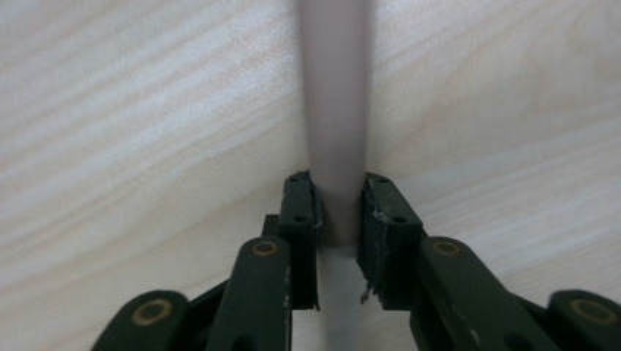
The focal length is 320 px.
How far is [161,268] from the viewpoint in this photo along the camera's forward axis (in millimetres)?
122

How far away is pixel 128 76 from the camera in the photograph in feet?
0.346

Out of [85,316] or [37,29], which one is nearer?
[37,29]

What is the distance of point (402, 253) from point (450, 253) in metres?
0.011

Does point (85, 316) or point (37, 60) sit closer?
point (37, 60)

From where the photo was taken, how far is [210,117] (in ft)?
0.356

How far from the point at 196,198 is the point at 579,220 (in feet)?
0.458

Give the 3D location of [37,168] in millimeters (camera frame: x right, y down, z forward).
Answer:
(-98, -3, 113)

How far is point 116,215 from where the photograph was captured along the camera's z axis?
0.117 m

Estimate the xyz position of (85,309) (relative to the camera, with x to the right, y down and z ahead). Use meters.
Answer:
(-0.090, 0.053, 0.126)

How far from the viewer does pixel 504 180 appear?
11.2cm

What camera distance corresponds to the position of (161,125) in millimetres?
109

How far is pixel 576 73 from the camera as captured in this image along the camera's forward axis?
0.104m

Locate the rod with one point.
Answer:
(334, 110)

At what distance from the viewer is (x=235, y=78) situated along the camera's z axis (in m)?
0.105

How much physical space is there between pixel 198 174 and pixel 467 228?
3.93 inches

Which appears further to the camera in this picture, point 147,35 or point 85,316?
point 85,316

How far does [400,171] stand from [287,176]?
4.0 centimetres
